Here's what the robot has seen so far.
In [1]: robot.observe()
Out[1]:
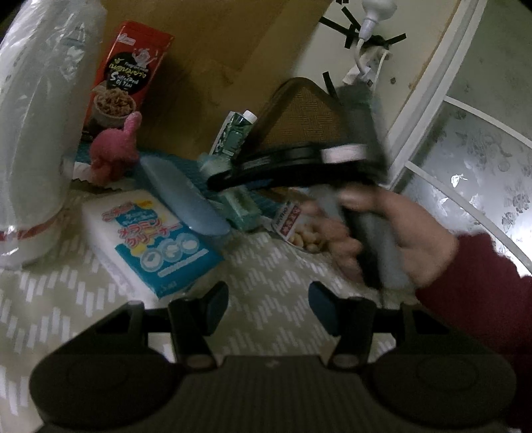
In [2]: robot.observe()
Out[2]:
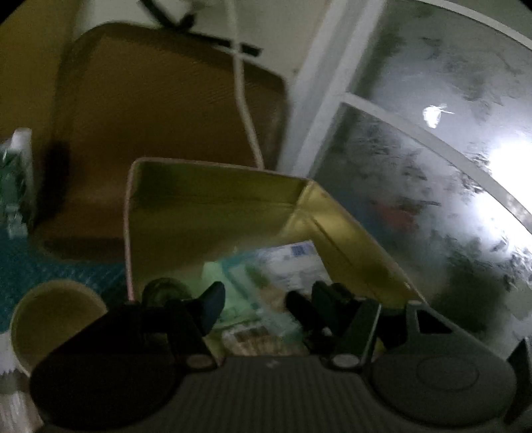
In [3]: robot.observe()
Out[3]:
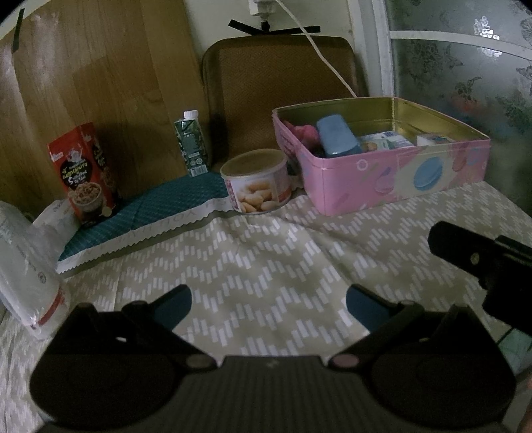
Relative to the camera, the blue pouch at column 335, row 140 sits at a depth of 32 centimeters.
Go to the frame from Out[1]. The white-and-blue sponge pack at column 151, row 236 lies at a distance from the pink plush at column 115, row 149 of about 13 centimeters.
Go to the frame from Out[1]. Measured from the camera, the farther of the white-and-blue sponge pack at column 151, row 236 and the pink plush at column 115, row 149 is the pink plush.
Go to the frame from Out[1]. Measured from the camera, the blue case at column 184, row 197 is 21 centimeters away.
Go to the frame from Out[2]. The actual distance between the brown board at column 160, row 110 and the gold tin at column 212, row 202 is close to 16 centimeters.
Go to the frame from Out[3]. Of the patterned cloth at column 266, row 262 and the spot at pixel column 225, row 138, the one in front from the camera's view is the patterned cloth at column 266, row 262.
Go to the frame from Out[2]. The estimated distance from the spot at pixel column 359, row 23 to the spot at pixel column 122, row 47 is 40 centimeters.
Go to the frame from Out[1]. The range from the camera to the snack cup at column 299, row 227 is 31 centimeters.
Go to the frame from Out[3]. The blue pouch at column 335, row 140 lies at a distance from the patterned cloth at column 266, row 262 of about 20 centimeters.
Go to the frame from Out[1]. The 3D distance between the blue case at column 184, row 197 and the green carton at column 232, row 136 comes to 25 centimeters.
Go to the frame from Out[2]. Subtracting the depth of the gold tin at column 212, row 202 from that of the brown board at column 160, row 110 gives -9 centimeters.
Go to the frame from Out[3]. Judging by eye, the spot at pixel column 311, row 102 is 46 centimeters from the camera.
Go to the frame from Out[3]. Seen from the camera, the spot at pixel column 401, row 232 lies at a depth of 23 centimeters.
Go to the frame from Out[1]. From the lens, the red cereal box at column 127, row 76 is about 25 centimeters away.
